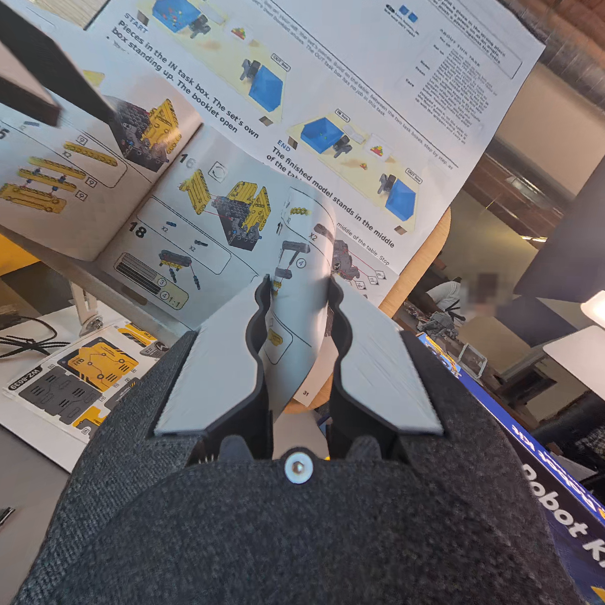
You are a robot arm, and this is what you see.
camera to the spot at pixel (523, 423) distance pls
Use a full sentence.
Seen from the camera, the spot at pixel (523, 423) lies at a depth of 141.2 cm.
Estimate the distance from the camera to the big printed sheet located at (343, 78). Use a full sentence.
Judging by eye, the big printed sheet located at (343, 78) is 19.9 cm from the camera.
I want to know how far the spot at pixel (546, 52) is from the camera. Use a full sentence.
Along the camera's viewing axis, the spot at pixel (546, 52) is 191.0 cm out.
